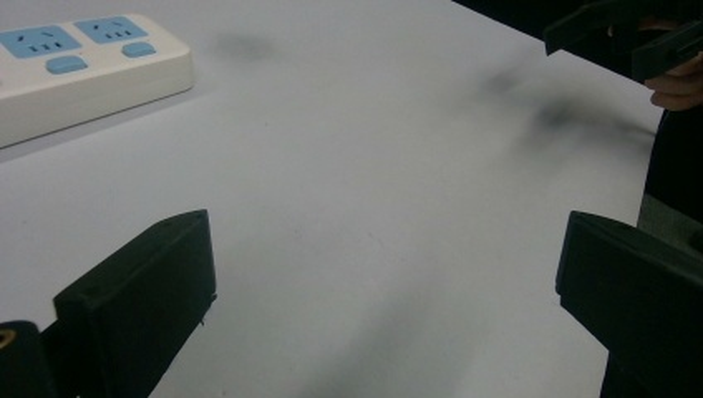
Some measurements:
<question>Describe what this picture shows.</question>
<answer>Two dark gripper jaws reach over a pale tabletop with a white power strip with blue sockets at the upper left, while part of a hand and another dark gripper-like object appear at the upper right.</answer>
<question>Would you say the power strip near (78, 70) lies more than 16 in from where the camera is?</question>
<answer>nope</answer>
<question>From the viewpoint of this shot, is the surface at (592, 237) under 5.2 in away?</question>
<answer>yep</answer>
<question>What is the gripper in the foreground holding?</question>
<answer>Nothing, it is empty.</answer>
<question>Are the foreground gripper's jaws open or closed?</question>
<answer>The jaws are wide open.</answer>
